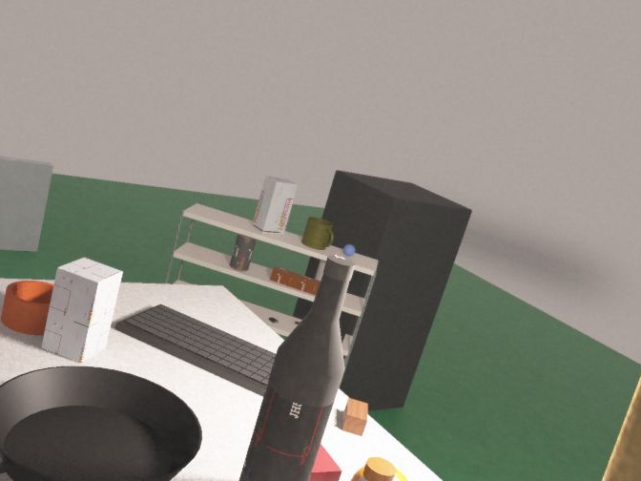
- Find the distance between the spot at column 164, row 404 and the camera. No need to be exact. Spell it out.
- eighty-seven centimetres
- From this vantage point, how far off is the block @ column 355, row 417? No need to be exact. Spell it out.
- one hundred centimetres
- Guess how far the keyboard @ column 202, row 345 is from the lens. No need to be exact. Spell it out.
- one hundred ten centimetres
- Which of the spot at column 30, row 463 and the box @ column 81, row 309 is at the greater distance from the camera?
- the box @ column 81, row 309
- Tell me how far into the scene the spot at column 135, row 335 sits, measured from the camera. No need to be exact. Spell it out.
- one hundred nine centimetres
